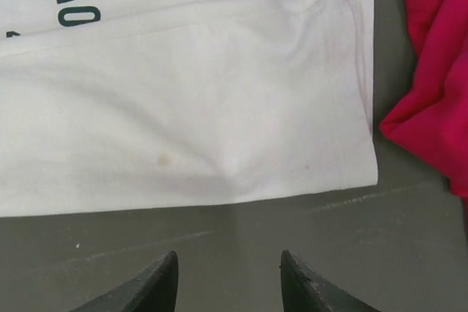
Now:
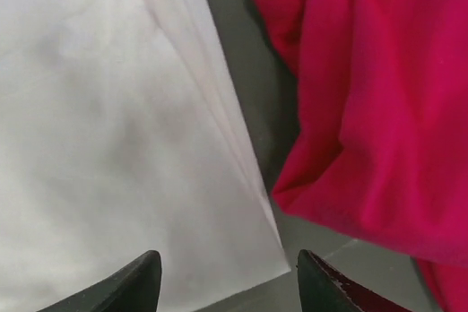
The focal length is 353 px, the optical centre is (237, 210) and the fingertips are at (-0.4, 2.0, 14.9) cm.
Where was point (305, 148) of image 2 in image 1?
[412, 96]
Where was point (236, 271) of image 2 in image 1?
[339, 171]
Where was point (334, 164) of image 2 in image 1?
[432, 106]
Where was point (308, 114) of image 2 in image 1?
[422, 75]
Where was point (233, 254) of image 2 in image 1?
[339, 158]
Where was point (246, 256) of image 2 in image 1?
[348, 163]
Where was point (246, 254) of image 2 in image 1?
[348, 161]
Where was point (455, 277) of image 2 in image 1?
out of view
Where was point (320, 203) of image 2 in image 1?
[414, 130]
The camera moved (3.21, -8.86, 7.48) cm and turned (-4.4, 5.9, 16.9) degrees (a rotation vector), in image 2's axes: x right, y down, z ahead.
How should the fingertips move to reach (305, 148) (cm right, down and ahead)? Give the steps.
Match in image 1: (412, 96)
Lens distortion: small
With the camera's turn undone = (412, 96) rotated by (4.4, -5.9, -16.9) degrees = (331, 30)
Shift in y = 30 - 148 = -118 px
Pixels from centre = 30 - 210 = -180 px
Depth = (focal length · move down - pixels from centre · move ahead) / shift = (353 · (-8.86) - (-180) · 7.48) / (-118) = (-3127.58 - (-1346.4)) / (-118) = -1781.18 / (-118) = 15.1 cm
Right of the camera = (x - centre x) · depth / focal length = (305 - 237) · 15.1 / 353 = 2.9 cm
Down from the camera = (y - centre y) · depth / focal length = (148 - 210) · 15.1 / 353 = -2.7 cm
From the fingertips = (right, down, depth) - fingertips = (2.9, -2.7, 15.1) - (-0.4, 2.0, 14.9) = (3.3, -4.7, 0.2) cm
If I closed now, would that point be between the fingertips? no
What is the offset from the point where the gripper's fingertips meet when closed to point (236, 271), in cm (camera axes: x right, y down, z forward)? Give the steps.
Match in image 1: (339, 171)
Lens distortion: small
With the camera's turn undone = (339, 171) rotated by (4.4, -5.9, -16.9) degrees = (283, 122)
Shift in y = 122 - 271 = -149 px
Pixels from centre = 122 - 210 = -88 px
Depth = (focal length · move down - pixels from centre · move ahead) / shift = (353 · (-8.86) - (-88) · 7.48) / (-149) = (-3127.58 - (-658.24)) / (-149) = -2469.34 / (-149) = 16.6 cm
Right of the camera = (x - centre x) · depth / focal length = (236 - 237) · 16.6 / 353 = 0.0 cm
Down from the camera = (y - centre y) · depth / focal length = (271 - 210) · 16.6 / 353 = 2.9 cm
From the fingertips = (right, down, depth) - fingertips = (0.0, 2.9, 16.6) - (-0.4, 2.0, 14.9) = (0.4, 0.9, 1.7) cm
If I closed now, would that point be between the fingertips? no
